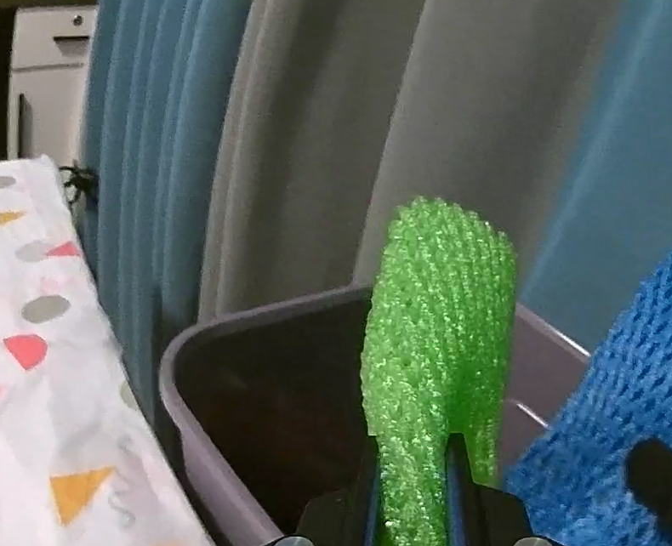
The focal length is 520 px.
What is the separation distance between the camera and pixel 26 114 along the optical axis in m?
1.057

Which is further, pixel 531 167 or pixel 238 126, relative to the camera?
pixel 238 126

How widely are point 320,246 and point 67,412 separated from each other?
9.36 inches

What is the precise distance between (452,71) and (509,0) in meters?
0.056

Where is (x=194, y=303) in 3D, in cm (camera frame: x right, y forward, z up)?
(-15.4, 54.9, -3.0)

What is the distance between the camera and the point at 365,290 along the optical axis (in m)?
0.297

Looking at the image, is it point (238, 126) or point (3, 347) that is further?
point (238, 126)

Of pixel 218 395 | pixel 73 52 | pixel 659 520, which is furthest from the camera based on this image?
pixel 73 52

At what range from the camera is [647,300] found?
0.150 m

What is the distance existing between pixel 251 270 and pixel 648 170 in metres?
0.298

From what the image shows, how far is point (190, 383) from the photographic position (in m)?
0.218

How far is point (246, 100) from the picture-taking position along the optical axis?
358mm

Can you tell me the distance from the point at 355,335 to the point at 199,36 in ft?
1.042

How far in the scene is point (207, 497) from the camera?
19.1 centimetres

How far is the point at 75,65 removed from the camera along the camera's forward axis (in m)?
1.061

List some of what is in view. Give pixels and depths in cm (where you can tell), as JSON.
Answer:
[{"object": "blue sleeve", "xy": [643, 423], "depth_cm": 13.0}, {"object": "grey plastic bin", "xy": [218, 415], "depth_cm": 24.0}, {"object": "green foam net sleeve", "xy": [439, 372]}]

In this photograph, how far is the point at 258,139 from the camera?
0.365 metres

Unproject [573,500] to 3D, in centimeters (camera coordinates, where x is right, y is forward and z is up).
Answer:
(6.9, 13.0, -6.6)
